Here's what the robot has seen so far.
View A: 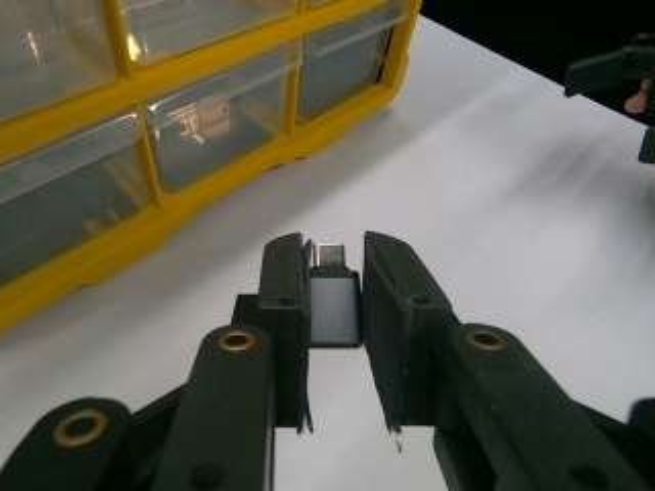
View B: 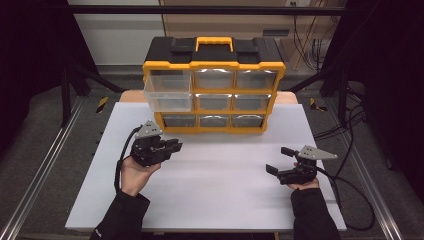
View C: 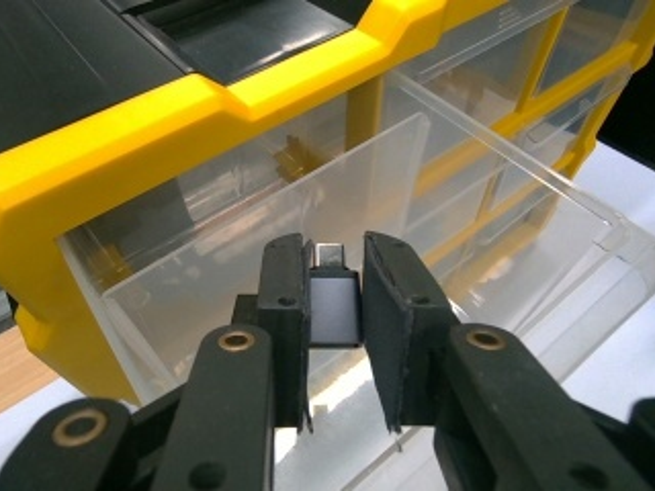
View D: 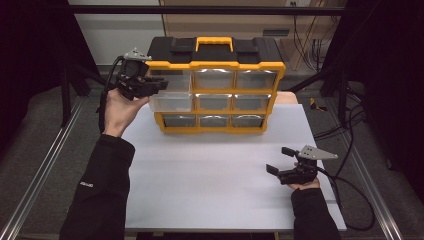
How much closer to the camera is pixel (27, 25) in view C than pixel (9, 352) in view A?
3.9 inches
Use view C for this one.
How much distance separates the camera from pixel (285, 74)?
5.2 inches
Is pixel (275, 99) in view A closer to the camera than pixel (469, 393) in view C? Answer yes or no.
no
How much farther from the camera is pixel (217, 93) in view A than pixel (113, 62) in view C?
5.2 inches
